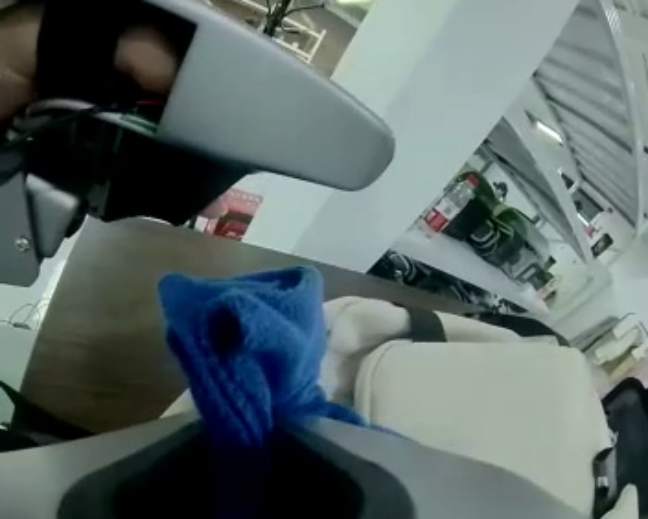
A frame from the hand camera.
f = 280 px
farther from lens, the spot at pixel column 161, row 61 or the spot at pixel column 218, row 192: spot at pixel column 218, row 192
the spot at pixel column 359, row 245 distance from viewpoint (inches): 23.5
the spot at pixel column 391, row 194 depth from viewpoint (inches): 20.4
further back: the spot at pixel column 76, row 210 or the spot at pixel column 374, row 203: spot at pixel column 374, row 203
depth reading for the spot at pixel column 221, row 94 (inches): 2.7
